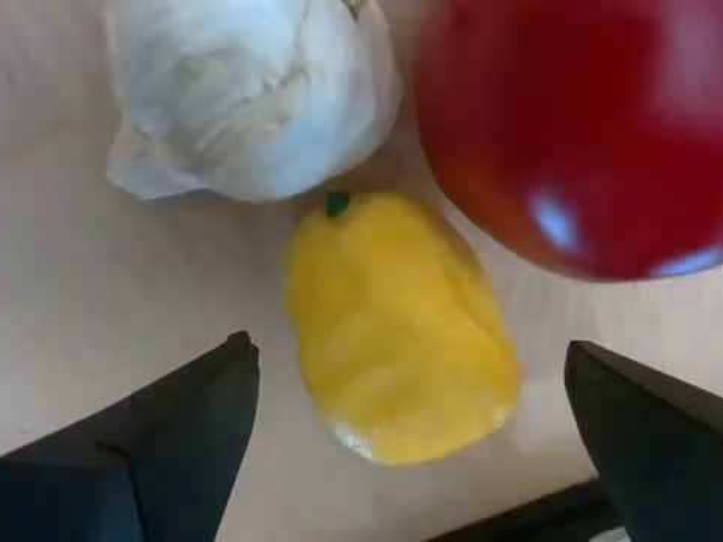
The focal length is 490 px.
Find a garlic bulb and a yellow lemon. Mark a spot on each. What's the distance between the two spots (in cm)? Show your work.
Garlic bulb: at (259, 85), depth ≈ 6.6 cm
Yellow lemon: at (407, 356), depth ≈ 9.2 cm
Gap across the image ≈ 4.6 cm
Depth gap = 9.2 − 6.6 = 2.6 cm
Distance = √(gap across the image² + depth gap²) = √(4.6² + 2.6²) = 5.3 cm
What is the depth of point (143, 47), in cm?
6.2
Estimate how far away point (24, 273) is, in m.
0.117
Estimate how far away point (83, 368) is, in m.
0.134
